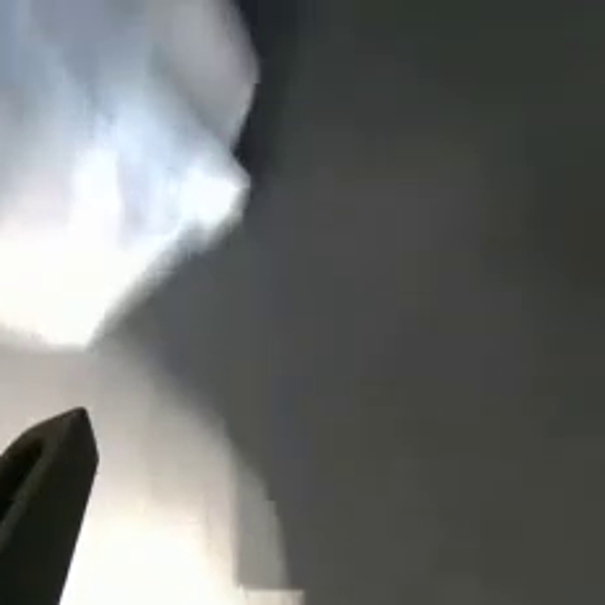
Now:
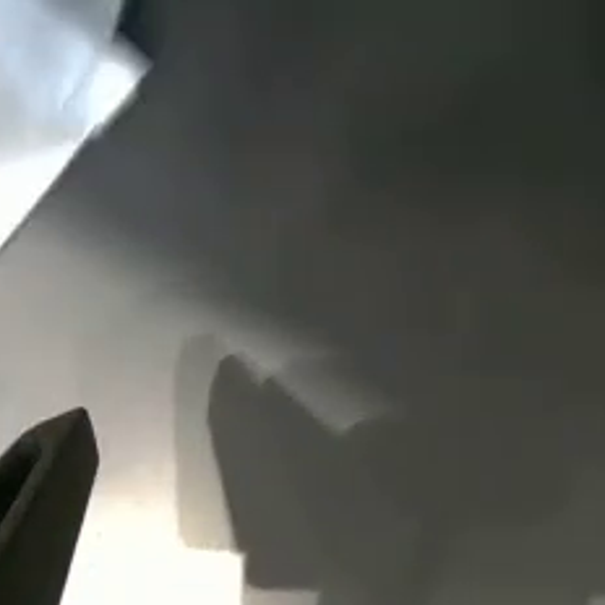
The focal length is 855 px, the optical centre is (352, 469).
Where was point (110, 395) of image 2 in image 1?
hidden
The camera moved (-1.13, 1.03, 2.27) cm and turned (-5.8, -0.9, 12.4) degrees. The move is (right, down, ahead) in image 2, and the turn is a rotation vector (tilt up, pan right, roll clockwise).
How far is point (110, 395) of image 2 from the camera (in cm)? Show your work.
Same point in image 1: hidden, so can't triangulate
Depth ≈ 17.2 cm
